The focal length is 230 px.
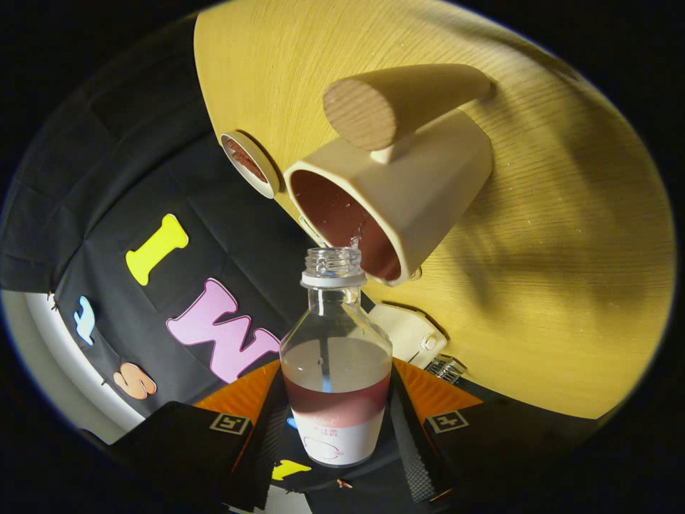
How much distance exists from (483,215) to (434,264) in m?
0.13

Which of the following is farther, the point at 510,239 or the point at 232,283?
the point at 232,283

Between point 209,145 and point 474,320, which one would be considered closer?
point 474,320

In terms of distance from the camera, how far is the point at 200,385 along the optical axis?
59.9 centimetres

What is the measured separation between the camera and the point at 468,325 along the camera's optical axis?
0.35m

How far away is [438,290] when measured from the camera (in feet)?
1.15

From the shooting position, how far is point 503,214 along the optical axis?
0.17 metres

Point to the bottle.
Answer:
[336, 371]

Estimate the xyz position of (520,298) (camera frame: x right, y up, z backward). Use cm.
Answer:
(21.1, -5.4, -21.4)

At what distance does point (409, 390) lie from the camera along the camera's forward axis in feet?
0.32

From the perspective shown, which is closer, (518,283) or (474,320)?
(518,283)

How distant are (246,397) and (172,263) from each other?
0.77 m

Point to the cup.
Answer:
[399, 193]

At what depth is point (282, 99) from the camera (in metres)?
0.27

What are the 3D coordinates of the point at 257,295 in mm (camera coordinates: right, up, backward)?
(-264, -137, -687)

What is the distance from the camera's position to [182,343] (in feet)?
2.01

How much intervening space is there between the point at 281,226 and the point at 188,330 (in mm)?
516

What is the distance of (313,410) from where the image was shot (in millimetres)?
98

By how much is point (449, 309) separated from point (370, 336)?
31.0cm
